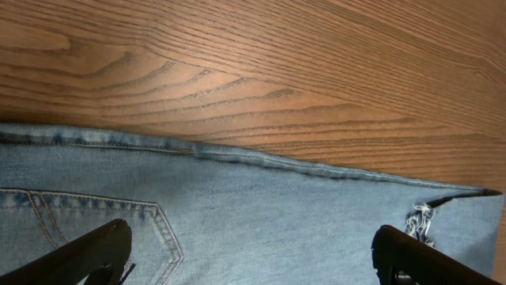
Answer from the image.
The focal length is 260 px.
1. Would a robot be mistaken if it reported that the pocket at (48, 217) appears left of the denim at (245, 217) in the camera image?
no
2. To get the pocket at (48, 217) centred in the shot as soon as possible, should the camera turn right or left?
left
